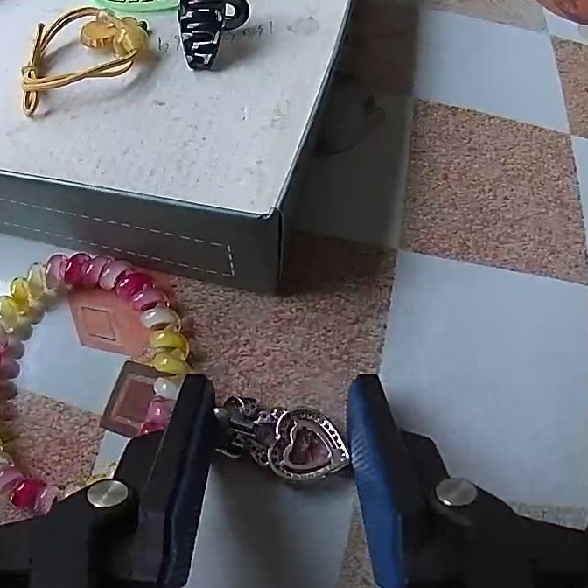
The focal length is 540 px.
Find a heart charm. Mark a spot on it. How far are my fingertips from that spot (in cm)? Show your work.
Where the fingertips would meet: pixel (282, 406), depth: about 12.9 cm
Heart charm: pixel (293, 440), depth: about 12.2 cm
Ahead = object depth - fingertip depth = 12.2 - 12.9 = -0.7 cm
Right of the fingertips: about 0.3 cm
Down from the fingertips: about 0.6 cm
Distance = sqrt(ahead^2 + right^2 + down^2) = sqrt((-0.7)^2 + 0.3^2 + 0.6^2) = 1.0 cm
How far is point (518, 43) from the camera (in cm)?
20.4
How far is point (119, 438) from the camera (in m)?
0.125
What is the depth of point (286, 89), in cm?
18.2
